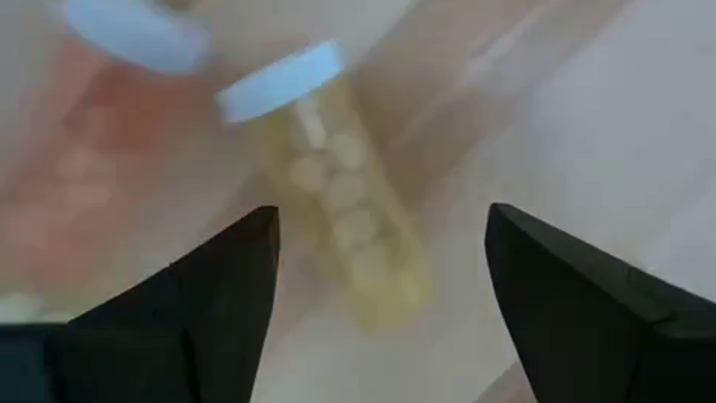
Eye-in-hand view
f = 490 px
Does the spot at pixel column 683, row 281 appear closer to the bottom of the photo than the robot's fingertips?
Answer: Yes.
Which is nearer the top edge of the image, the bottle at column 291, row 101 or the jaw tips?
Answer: The bottle at column 291, row 101 is nearer the top of the image than the jaw tips.
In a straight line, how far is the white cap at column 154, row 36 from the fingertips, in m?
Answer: Close to 0.069 meters.
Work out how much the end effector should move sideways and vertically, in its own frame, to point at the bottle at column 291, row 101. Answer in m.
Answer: Shift 0.022 meters left and 0.026 meters up.
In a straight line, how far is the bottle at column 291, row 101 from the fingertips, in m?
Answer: Close to 0.035 meters.
